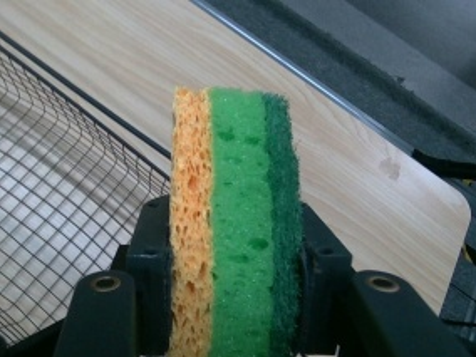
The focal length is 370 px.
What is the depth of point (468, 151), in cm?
121.4
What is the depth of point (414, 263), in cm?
35.5
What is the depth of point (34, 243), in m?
0.29
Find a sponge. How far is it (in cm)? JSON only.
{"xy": [235, 210], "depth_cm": 7.7}
